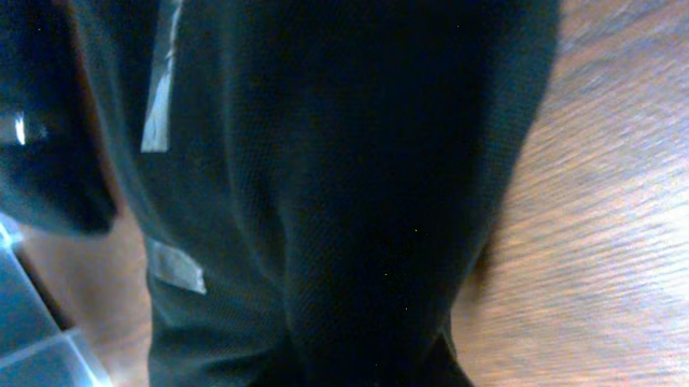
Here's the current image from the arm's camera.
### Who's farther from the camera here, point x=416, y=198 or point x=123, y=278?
point x=123, y=278

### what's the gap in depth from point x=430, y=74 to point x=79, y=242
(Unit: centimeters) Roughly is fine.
about 18 centimetres

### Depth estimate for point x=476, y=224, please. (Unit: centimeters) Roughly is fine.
about 9 centimetres

